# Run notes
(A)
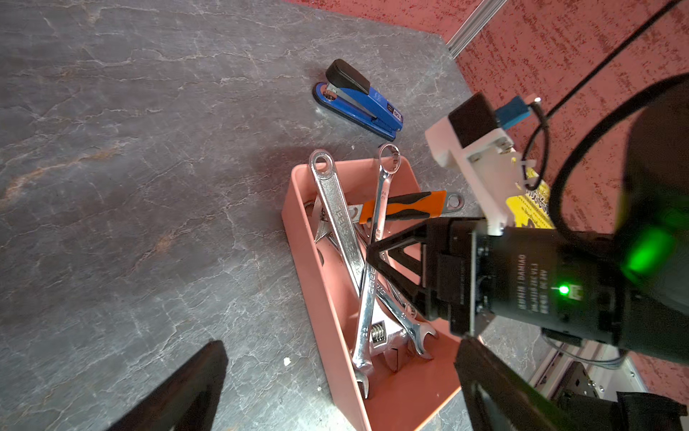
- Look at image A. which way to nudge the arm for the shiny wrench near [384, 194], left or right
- Right.
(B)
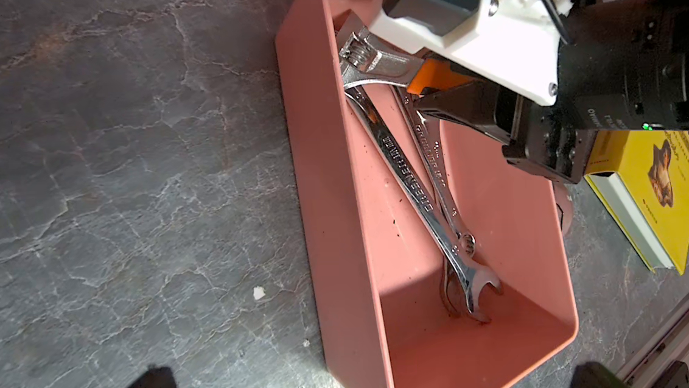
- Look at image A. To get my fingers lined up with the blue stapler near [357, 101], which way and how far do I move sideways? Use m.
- Right by 0.025 meters.
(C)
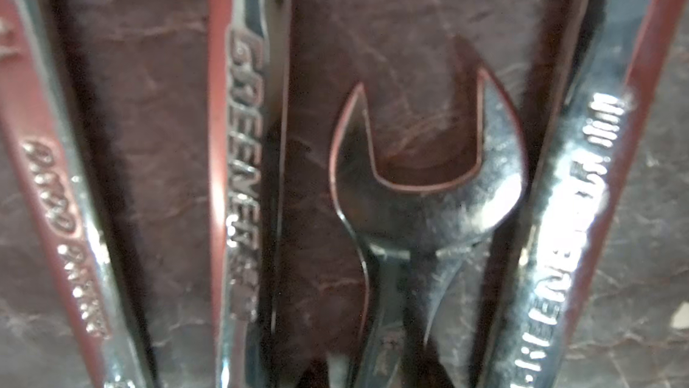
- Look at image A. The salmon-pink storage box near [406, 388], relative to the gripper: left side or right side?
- Right.
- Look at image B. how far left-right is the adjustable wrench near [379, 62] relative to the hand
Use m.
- Right by 0.004 meters.
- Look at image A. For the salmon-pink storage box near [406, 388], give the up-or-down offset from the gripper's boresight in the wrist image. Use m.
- Down by 0.176 meters.
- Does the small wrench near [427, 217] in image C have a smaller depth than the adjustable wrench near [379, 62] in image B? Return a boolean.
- True
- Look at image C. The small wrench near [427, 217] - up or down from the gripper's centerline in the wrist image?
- Up.
